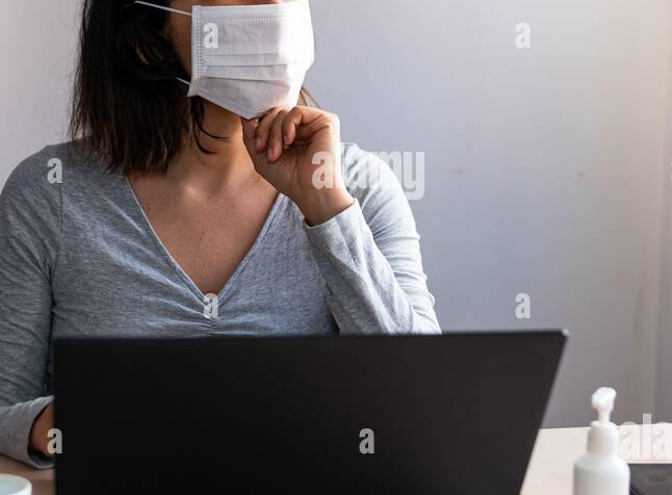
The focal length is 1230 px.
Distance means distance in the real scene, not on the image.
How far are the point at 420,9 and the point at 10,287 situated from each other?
126cm

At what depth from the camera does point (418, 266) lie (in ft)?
5.99

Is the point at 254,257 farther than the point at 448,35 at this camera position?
No

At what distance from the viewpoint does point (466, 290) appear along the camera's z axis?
8.79ft

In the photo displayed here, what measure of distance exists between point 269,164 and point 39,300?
14.1 inches

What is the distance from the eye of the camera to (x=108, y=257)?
1674mm

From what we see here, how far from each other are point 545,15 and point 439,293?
0.65 meters

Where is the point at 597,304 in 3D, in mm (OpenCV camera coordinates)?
(596, 129, 2786)

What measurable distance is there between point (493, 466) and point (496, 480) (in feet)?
0.08

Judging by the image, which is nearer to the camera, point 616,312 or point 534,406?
point 534,406

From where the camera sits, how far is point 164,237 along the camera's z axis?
172 cm

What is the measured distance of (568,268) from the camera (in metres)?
2.75

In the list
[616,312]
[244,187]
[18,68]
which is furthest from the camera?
[616,312]

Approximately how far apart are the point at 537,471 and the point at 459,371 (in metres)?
0.48

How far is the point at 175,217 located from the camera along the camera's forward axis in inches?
68.4

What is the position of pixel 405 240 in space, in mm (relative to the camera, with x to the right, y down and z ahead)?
(103, -10, 1821)

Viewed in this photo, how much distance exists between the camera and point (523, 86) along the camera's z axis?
2672 mm

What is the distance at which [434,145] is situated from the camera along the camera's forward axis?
2632mm

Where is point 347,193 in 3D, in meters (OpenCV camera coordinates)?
(0.02, -0.07, 1.69)

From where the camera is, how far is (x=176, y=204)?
175 centimetres

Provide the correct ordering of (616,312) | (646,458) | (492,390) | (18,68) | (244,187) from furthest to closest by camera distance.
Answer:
(616,312)
(18,68)
(244,187)
(646,458)
(492,390)

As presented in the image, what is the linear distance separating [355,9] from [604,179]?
0.69 meters

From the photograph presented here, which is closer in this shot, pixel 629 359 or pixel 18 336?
pixel 18 336
